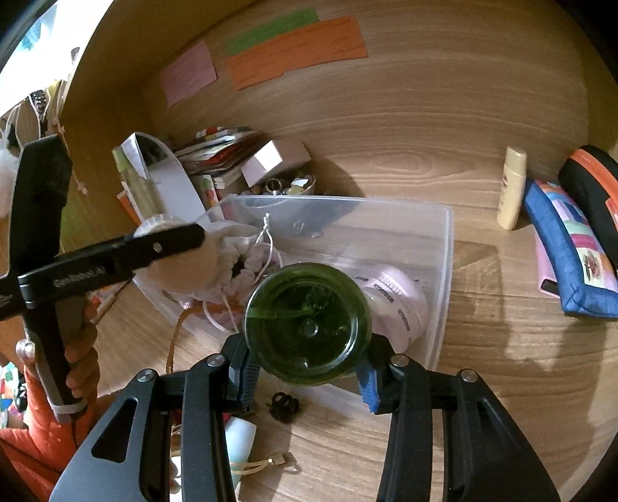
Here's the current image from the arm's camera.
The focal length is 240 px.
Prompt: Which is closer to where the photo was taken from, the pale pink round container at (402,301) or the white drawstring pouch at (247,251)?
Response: The pale pink round container.

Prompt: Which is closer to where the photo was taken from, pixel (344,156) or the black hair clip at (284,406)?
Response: The black hair clip at (284,406).

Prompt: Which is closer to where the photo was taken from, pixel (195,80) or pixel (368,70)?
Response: Pixel (368,70).

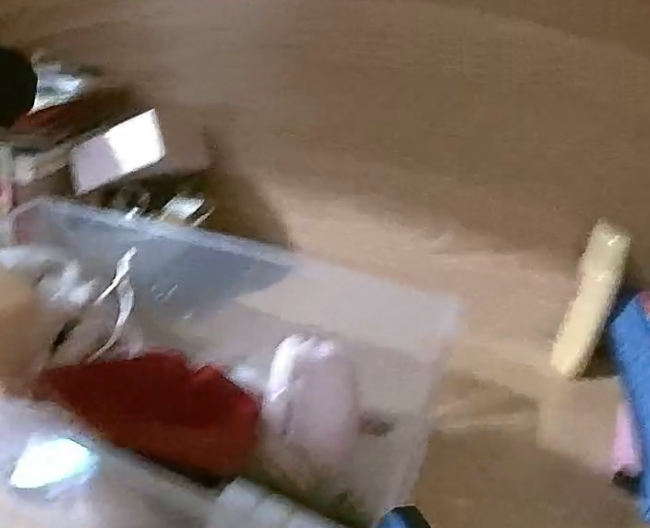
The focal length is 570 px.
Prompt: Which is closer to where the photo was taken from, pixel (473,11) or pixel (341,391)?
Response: Pixel (341,391).

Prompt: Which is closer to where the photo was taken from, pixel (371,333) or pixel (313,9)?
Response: Pixel (371,333).

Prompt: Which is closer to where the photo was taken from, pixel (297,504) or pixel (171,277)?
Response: Pixel (297,504).

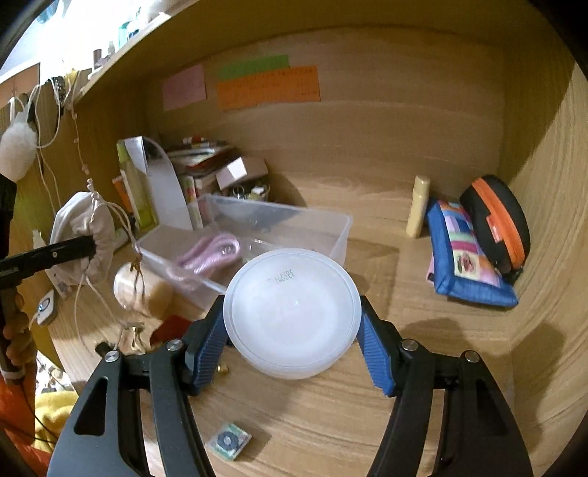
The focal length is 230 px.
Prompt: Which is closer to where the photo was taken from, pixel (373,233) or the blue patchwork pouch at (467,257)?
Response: The blue patchwork pouch at (467,257).

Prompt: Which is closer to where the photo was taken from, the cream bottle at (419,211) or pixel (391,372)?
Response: Pixel (391,372).

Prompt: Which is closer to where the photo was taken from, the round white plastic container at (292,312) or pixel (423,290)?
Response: The round white plastic container at (292,312).

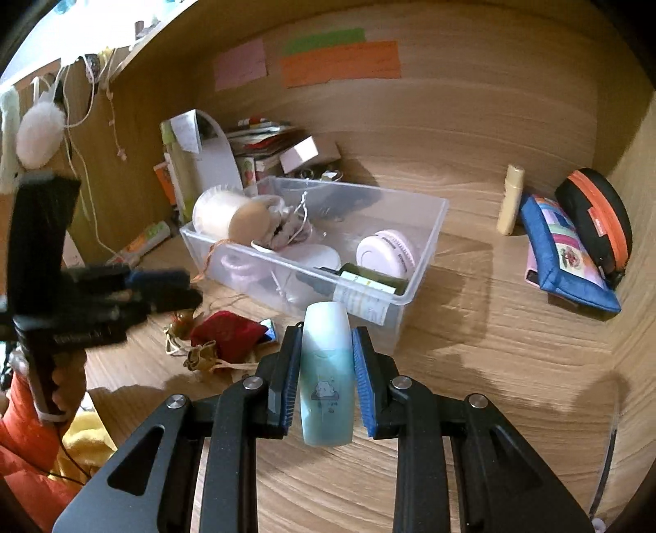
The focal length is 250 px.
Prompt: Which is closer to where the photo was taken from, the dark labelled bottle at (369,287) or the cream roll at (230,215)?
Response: The dark labelled bottle.

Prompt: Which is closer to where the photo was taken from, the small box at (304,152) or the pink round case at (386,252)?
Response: The pink round case.

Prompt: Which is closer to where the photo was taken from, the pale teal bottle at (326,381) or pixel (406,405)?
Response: Pixel (406,405).

